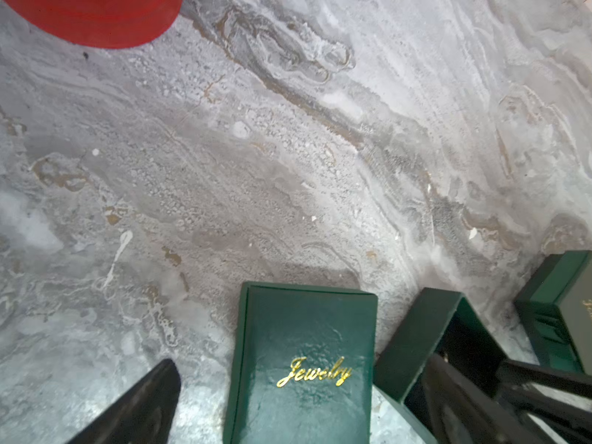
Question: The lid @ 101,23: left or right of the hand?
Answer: left

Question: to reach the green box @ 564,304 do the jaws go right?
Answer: Yes

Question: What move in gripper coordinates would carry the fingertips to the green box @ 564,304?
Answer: Right: 22.2 cm, down: 6.0 cm, forward: 9.6 cm

